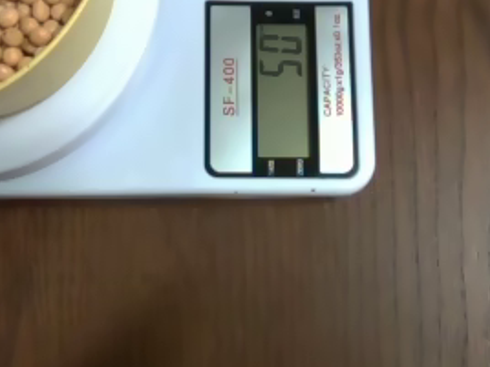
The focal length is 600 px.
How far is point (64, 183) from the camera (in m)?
0.217
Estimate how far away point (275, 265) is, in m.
0.220
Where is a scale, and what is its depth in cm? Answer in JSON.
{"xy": [214, 101], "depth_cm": 21.6}
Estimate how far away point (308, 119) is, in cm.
21.4
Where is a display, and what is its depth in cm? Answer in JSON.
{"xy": [284, 64], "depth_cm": 21.9}
